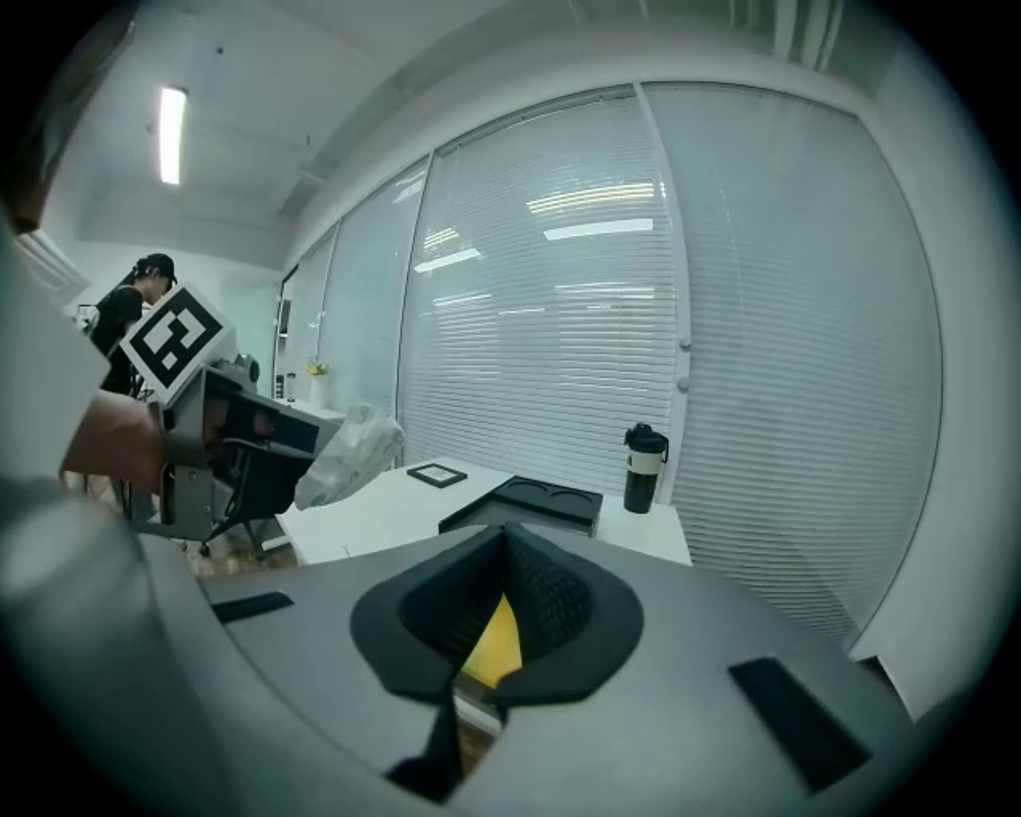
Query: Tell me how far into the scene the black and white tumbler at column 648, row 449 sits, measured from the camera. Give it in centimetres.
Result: 49.6 cm
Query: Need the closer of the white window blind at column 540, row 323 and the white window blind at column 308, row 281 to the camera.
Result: The white window blind at column 540, row 323
